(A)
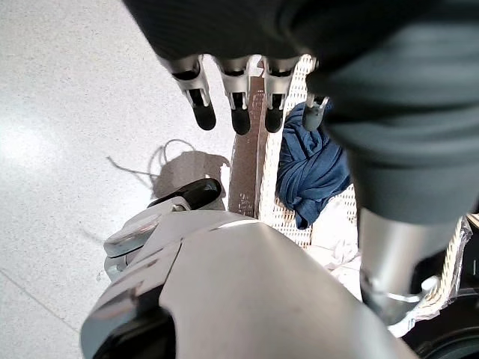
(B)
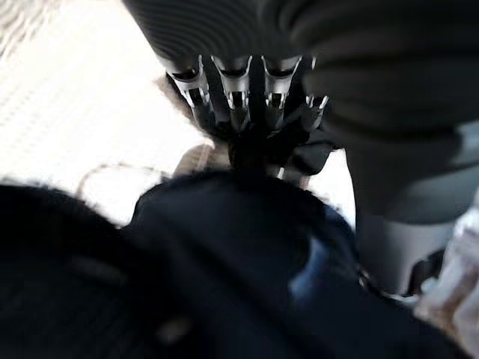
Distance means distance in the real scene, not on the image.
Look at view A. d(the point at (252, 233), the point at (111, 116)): 0.67 meters
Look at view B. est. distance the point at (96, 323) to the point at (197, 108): 0.13 meters
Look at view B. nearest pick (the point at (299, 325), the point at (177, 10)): the point at (177, 10)
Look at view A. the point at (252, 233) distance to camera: 0.10 meters
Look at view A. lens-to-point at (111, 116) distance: 0.62 meters
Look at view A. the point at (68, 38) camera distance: 0.60 meters
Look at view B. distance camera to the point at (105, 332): 0.07 meters
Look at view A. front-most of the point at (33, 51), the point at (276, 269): the point at (276, 269)
